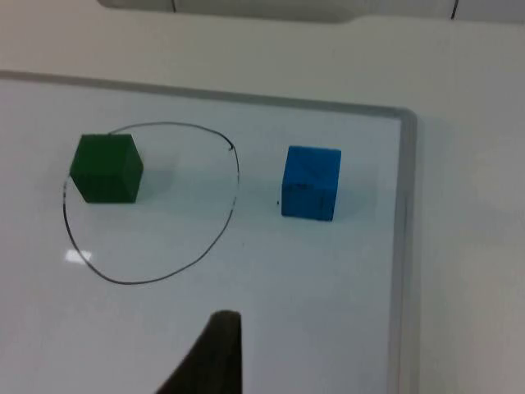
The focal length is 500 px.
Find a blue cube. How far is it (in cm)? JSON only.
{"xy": [311, 183], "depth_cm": 42.9}
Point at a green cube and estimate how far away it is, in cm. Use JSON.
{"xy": [107, 167], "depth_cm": 45.5}
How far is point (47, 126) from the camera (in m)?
0.57
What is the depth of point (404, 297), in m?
0.42
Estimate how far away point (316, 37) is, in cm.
65.4
